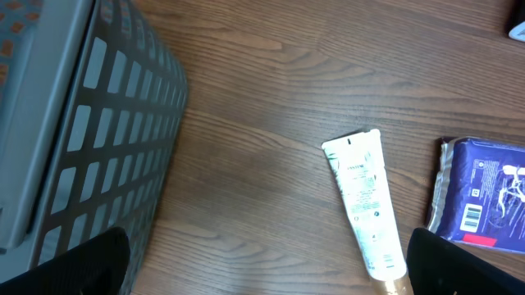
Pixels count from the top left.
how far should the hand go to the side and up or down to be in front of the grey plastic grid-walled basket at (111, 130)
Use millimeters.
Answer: 102 left; 4 up
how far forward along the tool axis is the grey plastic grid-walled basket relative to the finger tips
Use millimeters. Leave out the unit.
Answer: 96
